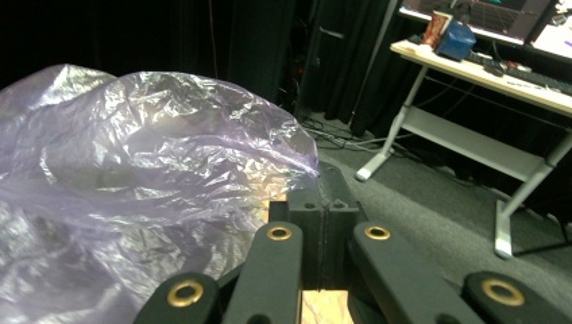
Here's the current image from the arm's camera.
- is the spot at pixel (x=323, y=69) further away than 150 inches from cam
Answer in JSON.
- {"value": false}
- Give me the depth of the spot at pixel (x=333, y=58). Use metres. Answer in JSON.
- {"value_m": 2.014}
